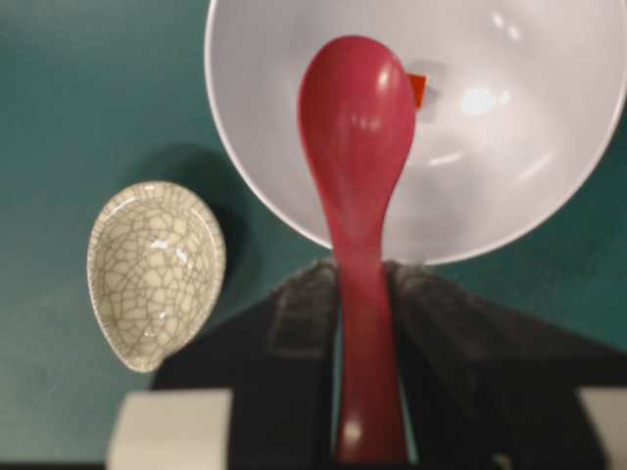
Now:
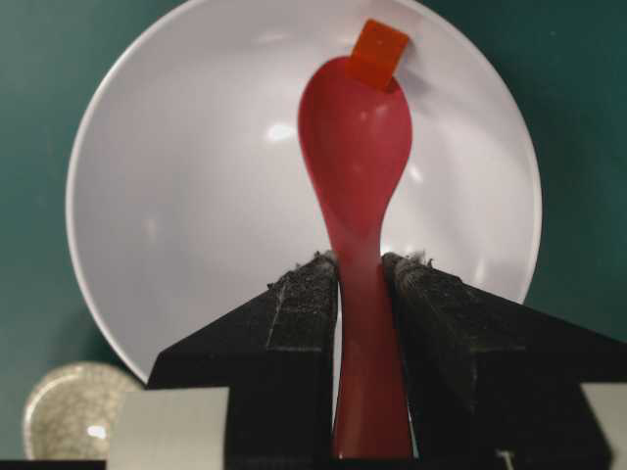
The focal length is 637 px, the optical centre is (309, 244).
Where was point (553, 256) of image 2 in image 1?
[606, 175]
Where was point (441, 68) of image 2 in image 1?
out of view
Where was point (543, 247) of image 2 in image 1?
[599, 165]
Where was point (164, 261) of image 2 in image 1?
[267, 90]
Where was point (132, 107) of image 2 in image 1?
out of view
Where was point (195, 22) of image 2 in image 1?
out of view
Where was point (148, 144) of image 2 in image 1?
out of view
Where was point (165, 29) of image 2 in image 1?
out of view
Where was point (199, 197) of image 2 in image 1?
[307, 46]
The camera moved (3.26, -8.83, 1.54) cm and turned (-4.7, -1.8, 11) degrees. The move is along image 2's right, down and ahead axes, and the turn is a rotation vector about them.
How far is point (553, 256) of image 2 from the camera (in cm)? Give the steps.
Match in image 1: (606, 175)
Lens distortion: small
With the camera's turn undone = (606, 175) rotated by (4.7, 1.8, -11) degrees = (611, 61)
Parallax in y = 61 - 256 = -195 px
Pixels from centre = 61 - 244 = -183 px
Depth = (focal length * move down - pixels from centre * move ahead) / parallax = (637 * (-8.83) - (-183) * 1.54) / (-195) = (-5624.71 - (-281.82)) / (-195) = -5342.89 / (-195) = 27.4 cm
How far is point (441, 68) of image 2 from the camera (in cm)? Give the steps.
Match in image 1: out of view, so can't triangulate
Depth: about 21.2 cm
